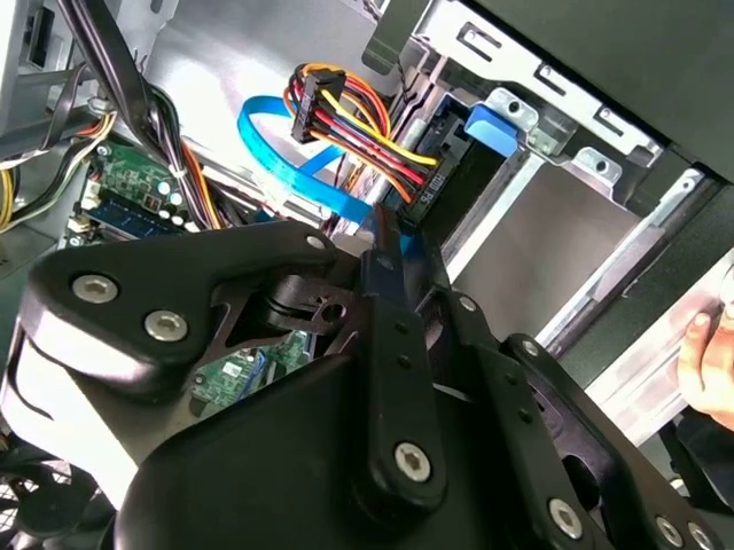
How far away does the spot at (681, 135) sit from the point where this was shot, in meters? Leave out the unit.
0.126

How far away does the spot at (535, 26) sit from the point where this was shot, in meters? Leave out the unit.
0.115

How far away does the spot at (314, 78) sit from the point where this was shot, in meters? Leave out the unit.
0.143

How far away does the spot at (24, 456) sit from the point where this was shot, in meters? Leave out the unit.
0.318

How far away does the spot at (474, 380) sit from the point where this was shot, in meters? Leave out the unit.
0.098

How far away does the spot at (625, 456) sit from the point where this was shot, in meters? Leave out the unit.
0.095

